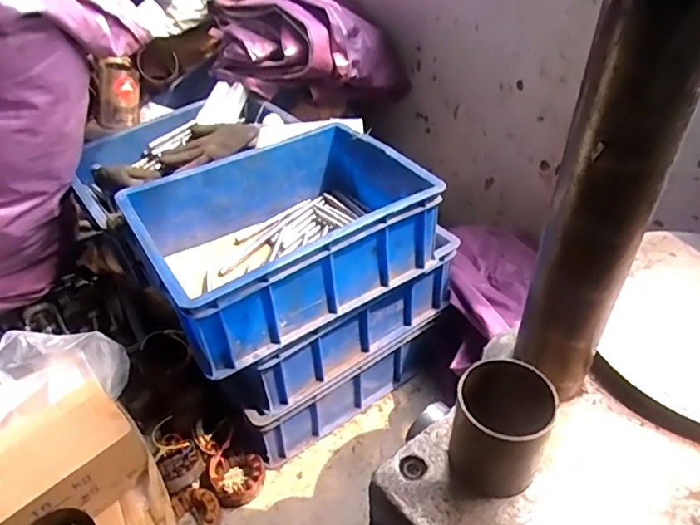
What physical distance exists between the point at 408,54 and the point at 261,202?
55.2 cm

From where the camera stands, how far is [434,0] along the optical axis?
3.802ft

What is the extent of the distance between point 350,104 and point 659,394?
1.010 meters

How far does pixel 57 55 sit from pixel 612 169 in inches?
27.76

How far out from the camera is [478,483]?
16.48 inches

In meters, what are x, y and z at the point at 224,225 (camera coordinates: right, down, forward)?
(-0.211, -0.063, 0.916)

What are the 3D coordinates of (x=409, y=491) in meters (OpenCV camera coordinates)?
(0.047, 0.181, 0.428)

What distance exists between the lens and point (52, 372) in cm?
74.6

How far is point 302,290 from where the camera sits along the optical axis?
0.719m

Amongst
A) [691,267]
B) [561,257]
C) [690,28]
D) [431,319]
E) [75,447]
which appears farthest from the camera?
[431,319]

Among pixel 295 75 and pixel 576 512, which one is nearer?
pixel 576 512

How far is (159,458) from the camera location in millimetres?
872

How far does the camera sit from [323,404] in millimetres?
914

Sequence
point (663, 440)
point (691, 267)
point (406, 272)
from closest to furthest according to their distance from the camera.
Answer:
point (663, 440) → point (691, 267) → point (406, 272)

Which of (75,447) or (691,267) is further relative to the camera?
(75,447)

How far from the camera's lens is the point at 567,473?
0.434 meters

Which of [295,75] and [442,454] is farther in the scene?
[295,75]

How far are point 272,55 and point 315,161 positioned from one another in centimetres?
24.8

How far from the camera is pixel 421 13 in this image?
1181 millimetres

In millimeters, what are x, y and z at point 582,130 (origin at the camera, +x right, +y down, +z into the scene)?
(147, -83, 342)

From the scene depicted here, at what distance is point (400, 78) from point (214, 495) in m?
1.006

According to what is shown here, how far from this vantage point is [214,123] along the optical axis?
1068mm

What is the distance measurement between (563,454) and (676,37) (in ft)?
1.055
